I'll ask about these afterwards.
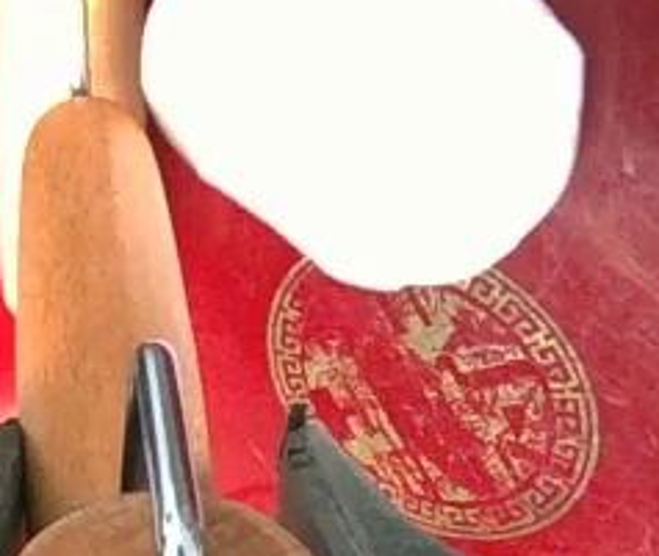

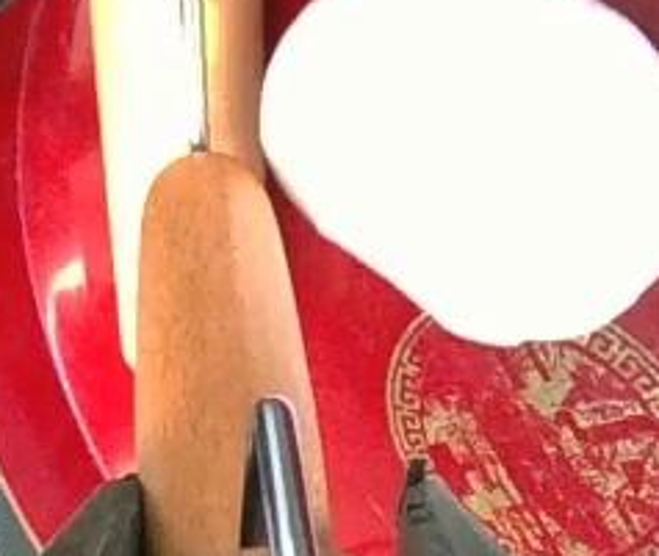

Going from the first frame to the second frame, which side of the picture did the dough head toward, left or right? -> Right.
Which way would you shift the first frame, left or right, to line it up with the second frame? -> Right.
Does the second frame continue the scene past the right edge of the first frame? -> No.
